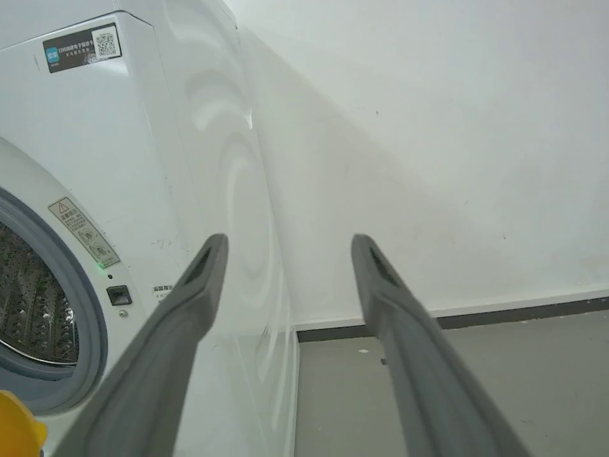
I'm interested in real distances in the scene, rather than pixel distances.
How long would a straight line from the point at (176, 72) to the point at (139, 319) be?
26.3 cm
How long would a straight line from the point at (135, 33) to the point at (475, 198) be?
78.3 cm
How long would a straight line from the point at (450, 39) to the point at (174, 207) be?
70.7 cm
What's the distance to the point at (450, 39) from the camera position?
67.5 cm
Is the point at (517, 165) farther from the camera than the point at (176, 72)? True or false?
True
